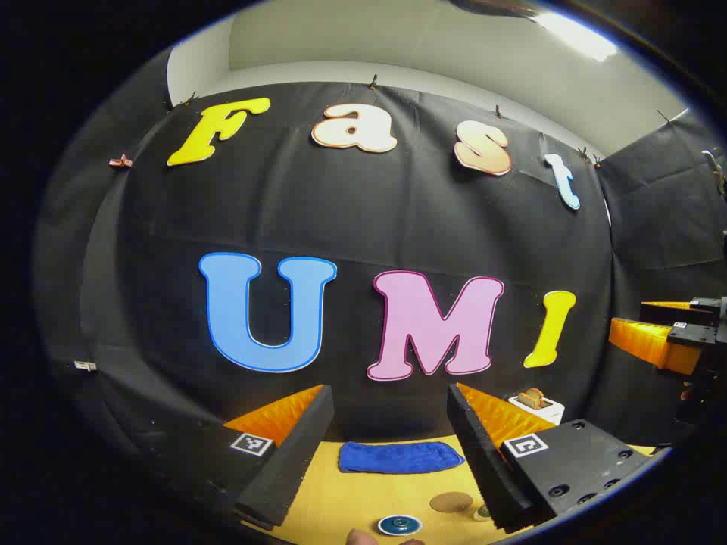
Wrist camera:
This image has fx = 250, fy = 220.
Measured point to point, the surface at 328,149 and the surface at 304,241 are 0.305 meters apart.
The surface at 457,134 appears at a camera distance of 0.594 meters.
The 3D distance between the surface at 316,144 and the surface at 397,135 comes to 0.234 meters.
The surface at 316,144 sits 0.580 meters from the camera.
